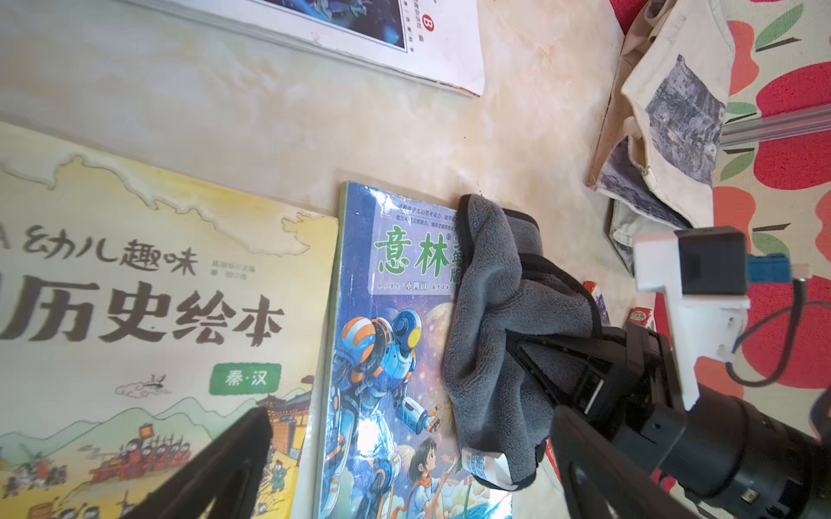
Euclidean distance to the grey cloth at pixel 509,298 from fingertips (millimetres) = 145
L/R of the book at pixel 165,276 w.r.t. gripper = left
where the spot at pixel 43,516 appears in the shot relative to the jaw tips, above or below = below
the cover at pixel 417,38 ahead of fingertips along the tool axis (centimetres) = 18.1
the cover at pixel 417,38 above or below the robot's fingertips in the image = above
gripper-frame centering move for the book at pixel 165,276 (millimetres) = left by 108, then up by 22
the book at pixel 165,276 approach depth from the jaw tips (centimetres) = 4.8
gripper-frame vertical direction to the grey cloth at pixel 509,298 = down
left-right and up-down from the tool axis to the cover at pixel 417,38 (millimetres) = right by 5, then up by 122
